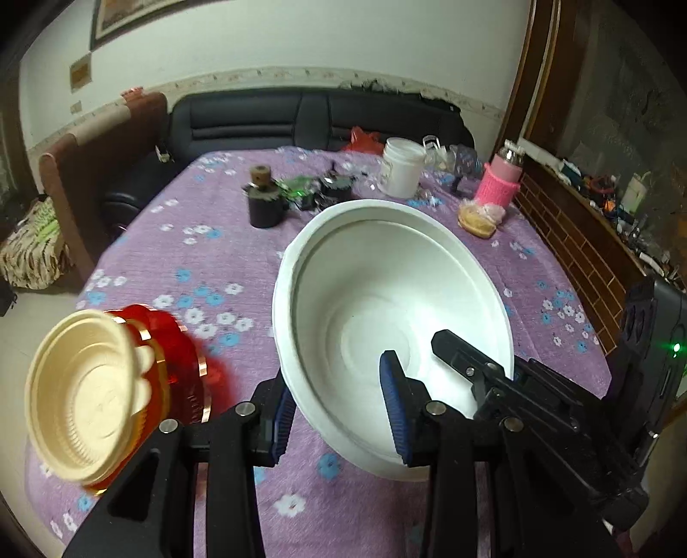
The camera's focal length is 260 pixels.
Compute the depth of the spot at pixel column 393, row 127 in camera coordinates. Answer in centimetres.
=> It's 125.0 cm away.
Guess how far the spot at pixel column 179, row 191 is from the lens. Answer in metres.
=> 0.450 m.
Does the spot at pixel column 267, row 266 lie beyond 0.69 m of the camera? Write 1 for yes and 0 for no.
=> 0
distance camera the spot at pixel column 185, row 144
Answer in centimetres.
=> I'd say 115.1 cm.
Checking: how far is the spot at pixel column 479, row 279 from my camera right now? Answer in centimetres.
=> It's 16.8 cm away.
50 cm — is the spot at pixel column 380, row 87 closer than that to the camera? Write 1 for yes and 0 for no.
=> 0
